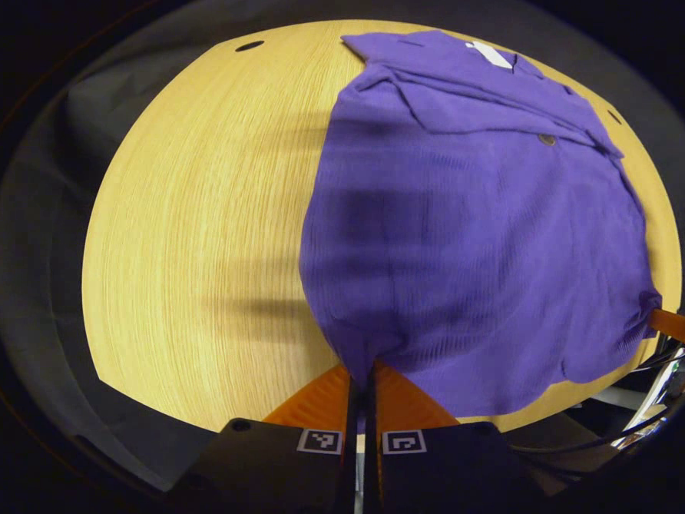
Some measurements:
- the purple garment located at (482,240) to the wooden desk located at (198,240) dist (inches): 9
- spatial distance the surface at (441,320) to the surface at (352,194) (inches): 5
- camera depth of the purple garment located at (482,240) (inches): 6
